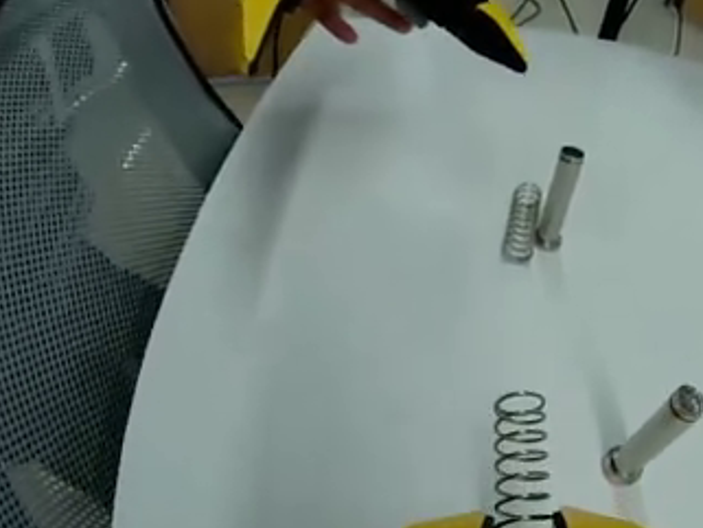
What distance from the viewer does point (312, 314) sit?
212 millimetres

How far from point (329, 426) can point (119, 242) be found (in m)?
0.159

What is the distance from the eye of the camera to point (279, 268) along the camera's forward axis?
0.235 meters

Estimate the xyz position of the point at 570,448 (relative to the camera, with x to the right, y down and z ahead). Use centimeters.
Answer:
(8.1, 7.1, 15.3)

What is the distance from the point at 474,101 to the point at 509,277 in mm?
192

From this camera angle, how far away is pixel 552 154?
29.2 cm

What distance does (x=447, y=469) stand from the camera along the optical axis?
6.11 inches

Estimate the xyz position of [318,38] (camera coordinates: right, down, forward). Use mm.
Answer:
(-52, -246, 475)

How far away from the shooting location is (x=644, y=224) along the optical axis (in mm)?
239

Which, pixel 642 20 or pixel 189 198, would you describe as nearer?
pixel 189 198

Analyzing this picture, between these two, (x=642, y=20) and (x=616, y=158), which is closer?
(x=616, y=158)

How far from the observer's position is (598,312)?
197 mm

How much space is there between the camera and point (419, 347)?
0.194m

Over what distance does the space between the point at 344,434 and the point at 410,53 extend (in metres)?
0.380

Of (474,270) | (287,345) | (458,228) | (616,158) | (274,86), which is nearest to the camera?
(287,345)

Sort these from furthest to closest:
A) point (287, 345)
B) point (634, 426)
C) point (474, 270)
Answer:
1. point (474, 270)
2. point (287, 345)
3. point (634, 426)

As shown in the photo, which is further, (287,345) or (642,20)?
(642,20)

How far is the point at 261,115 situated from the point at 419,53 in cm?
17.7

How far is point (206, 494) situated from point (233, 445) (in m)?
0.023

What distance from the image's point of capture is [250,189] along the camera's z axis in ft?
0.933

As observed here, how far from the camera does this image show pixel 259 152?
314mm

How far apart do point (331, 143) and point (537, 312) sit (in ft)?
0.603

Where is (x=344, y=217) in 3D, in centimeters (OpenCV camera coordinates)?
(-0.4, -2.5, 25.7)
